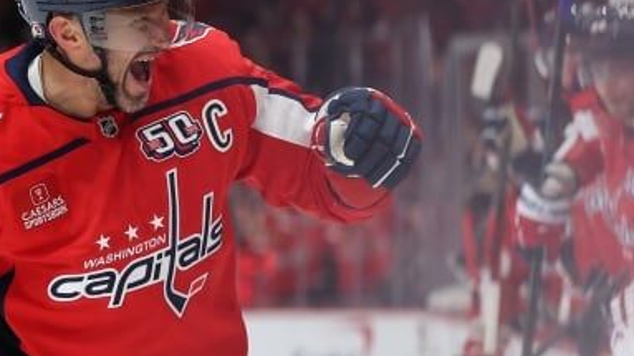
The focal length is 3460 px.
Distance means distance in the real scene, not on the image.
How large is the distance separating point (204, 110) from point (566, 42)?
173 centimetres

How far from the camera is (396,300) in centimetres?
1377

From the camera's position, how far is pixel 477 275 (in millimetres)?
9201

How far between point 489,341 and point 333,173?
3.77 meters

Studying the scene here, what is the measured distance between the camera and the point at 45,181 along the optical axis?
438 cm

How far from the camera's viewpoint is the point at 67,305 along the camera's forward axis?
4461 mm

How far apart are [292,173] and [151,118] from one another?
48 cm

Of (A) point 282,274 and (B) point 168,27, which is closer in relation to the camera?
(B) point 168,27

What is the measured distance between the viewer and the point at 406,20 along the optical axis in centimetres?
1297

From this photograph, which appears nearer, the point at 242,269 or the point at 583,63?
the point at 583,63

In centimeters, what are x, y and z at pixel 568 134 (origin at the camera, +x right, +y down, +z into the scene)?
(45, -8, 622)

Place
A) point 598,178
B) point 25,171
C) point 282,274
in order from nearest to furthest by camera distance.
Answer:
point 25,171 < point 598,178 < point 282,274

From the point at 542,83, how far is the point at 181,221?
91.7 inches

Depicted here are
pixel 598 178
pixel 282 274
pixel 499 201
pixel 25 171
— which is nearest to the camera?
pixel 25 171

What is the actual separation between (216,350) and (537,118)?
2.31 metres

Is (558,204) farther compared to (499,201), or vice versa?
(499,201)

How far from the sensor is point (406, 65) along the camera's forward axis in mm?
12606

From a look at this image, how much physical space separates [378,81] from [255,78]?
26.6ft

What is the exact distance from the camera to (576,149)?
6127 millimetres

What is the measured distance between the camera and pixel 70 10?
4.40 metres

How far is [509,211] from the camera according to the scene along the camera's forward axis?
25.3ft

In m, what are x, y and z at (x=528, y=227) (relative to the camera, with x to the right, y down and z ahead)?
(0.43, 0.10, 7.09)

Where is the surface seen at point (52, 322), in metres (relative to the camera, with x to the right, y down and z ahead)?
(-0.34, 0.19, 4.47)
